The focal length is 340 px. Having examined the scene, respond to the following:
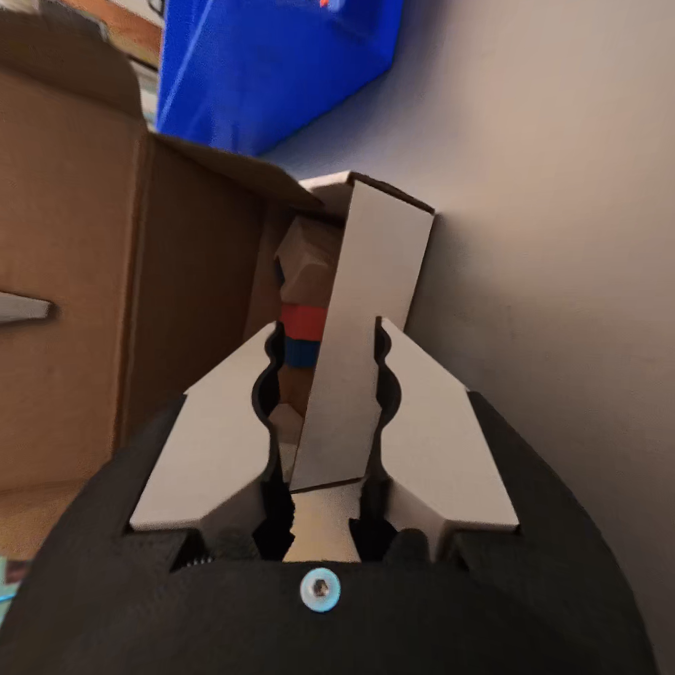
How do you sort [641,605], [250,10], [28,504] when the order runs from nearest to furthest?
[641,605], [28,504], [250,10]

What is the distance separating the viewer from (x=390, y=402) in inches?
3.96

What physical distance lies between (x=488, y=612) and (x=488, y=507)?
0.020m

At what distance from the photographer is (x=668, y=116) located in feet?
0.350

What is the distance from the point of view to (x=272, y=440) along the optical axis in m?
0.077

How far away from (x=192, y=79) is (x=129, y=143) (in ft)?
0.532

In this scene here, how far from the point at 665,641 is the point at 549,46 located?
20.2 centimetres

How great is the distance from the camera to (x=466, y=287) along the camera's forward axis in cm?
15.6

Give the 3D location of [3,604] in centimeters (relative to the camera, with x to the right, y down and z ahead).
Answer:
(-306.7, 247.3, 294.2)

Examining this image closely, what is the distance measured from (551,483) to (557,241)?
95 millimetres

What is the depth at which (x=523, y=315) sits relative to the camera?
13.4 cm

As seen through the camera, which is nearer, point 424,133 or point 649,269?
point 649,269

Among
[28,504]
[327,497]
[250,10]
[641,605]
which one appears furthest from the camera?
[327,497]

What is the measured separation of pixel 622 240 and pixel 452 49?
0.135 m

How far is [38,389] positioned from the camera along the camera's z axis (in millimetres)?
126

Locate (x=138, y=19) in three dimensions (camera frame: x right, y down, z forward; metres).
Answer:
(-1.276, -2.026, 2.271)

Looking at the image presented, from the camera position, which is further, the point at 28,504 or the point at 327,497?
the point at 327,497

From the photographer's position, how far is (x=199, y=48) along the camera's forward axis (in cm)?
20.6

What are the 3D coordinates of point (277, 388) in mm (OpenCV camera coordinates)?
(-19, 17, 108)

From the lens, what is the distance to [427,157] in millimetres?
184

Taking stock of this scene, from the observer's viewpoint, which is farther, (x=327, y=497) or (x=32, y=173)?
(x=327, y=497)

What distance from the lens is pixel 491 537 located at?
0.195 feet

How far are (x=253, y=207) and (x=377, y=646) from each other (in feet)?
0.691
